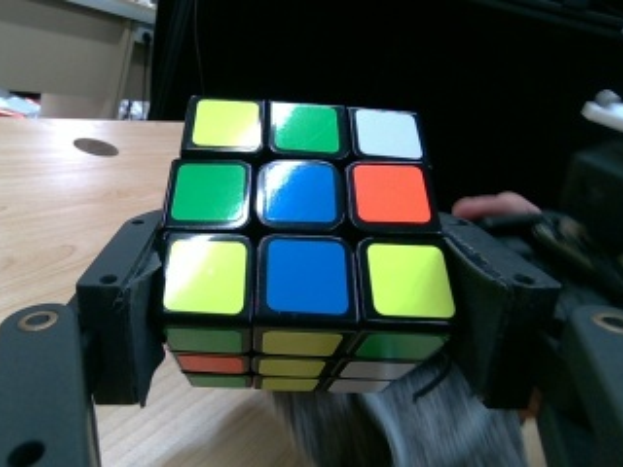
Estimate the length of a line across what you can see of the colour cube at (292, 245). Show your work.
True size ~ 5.7 cm
Edge pixels: (161, 239), (444, 254)
Apparent size = sqrt((444 - 161)**2 + (254 - 239)**2) = 283 px
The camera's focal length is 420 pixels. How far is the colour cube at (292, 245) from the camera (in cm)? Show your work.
Depth = focal length * true size / apparent size = 420 * 5.7 / 283 = 8.5 cm
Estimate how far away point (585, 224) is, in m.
0.17
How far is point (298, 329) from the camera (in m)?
0.08
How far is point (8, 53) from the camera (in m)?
1.47
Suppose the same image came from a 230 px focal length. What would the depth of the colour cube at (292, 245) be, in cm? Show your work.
Depth = focal length * true size / apparent size = 230 * 5.7 / 283 = 4.6 cm
